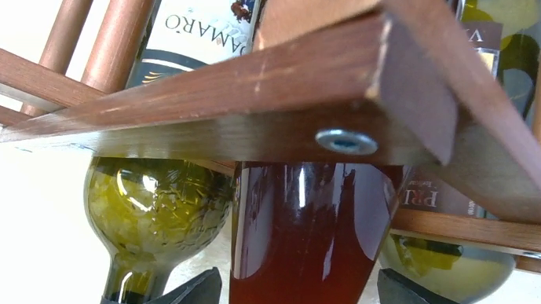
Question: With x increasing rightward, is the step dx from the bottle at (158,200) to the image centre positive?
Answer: yes

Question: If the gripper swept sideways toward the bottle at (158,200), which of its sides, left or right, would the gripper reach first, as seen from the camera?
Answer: right

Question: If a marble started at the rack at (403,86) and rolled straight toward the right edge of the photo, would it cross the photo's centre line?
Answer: no

